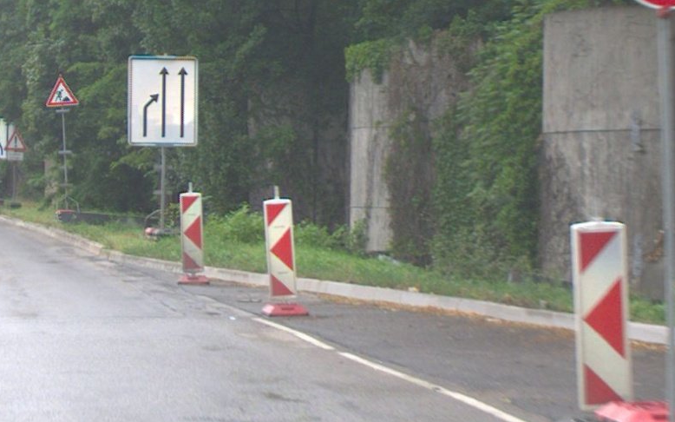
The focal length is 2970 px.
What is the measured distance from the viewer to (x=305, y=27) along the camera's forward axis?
70589mm

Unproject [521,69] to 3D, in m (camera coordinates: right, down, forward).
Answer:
(2.97, -2.26, 48.28)

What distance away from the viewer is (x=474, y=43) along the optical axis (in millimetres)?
51027

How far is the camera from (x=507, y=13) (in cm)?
5203

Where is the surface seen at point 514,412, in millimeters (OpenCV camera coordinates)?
(1156, 1311, 19636)

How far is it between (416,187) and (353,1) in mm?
20839

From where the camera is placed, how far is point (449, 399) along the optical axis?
20.6m

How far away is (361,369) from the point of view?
24030mm

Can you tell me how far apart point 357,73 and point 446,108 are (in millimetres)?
16166

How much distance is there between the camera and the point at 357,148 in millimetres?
69233

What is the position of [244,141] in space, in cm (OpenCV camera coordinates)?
(-194, -144, 6162)

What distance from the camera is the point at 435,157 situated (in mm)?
51540

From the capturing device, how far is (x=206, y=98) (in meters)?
54.3

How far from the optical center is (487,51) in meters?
50.7
